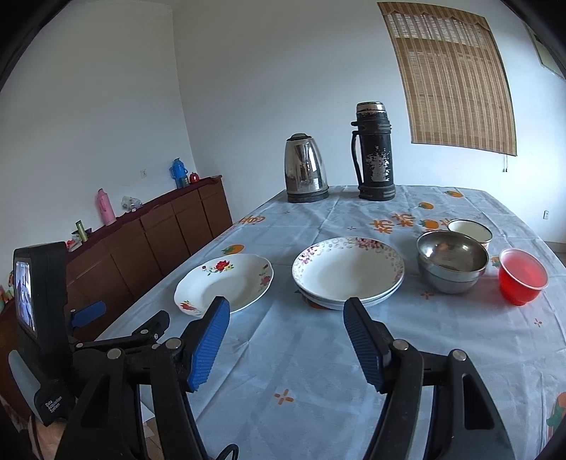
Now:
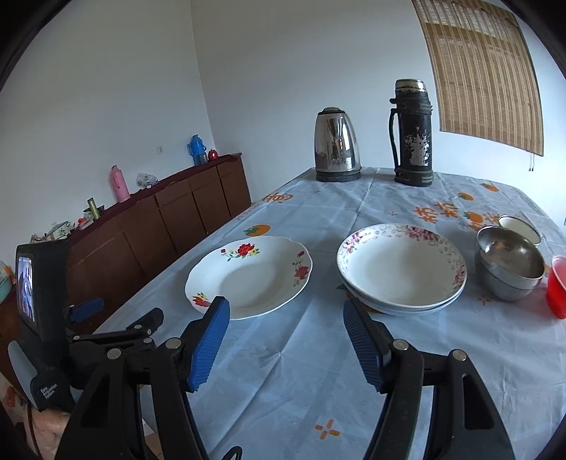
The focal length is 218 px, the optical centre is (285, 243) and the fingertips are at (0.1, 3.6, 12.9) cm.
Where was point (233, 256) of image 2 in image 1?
[212, 271]
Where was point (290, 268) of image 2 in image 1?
[258, 278]
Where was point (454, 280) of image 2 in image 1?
[394, 279]
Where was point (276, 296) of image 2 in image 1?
[246, 300]
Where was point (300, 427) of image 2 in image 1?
[263, 396]
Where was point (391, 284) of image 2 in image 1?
[338, 287]
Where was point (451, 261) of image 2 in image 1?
[394, 264]
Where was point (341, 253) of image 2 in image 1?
[297, 264]
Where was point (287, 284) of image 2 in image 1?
[254, 290]
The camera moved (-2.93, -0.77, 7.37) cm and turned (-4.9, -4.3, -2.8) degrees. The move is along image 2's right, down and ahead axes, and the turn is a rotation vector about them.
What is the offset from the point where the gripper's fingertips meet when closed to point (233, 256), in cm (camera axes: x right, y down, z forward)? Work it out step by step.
Match in image 1: (212, 271)
Lens distortion: small
Corrected for the turn = (212, 271) rotated by (4.9, 4.3, 2.8) degrees = (229, 249)
Shift in y = 249 - 256 = -7 px, too small to triangulate
Depth ~ 35.2 cm
Right of the camera = (x - centre x) * depth / focal length = (233 - 285) * 35.2 / 218 = -8.4 cm
Down from the camera = (y - centre y) * depth / focal length = (256 - 243) * 35.2 / 218 = 2.1 cm
Offset = (right, down, depth) - fingertips = (-8.4, 2.1, 35.2) - (0.1, 3.6, 12.9) = (-8.5, -1.5, 22.3) cm
Would the fingertips close on that exact spot? no
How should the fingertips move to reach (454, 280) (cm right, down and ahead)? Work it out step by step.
Match in image 1: (394, 279)
Lens distortion: too large to triangulate
Depth ~ 20.5 cm
Right of the camera ~ 20.8 cm
Down from the camera ~ 4.5 cm
Offset = (right, down, depth) - fingertips = (20.8, 4.5, 20.5) - (0.1, 3.6, 12.9) = (20.7, 0.9, 7.6) cm
Would the fingertips close on that exact spot? no
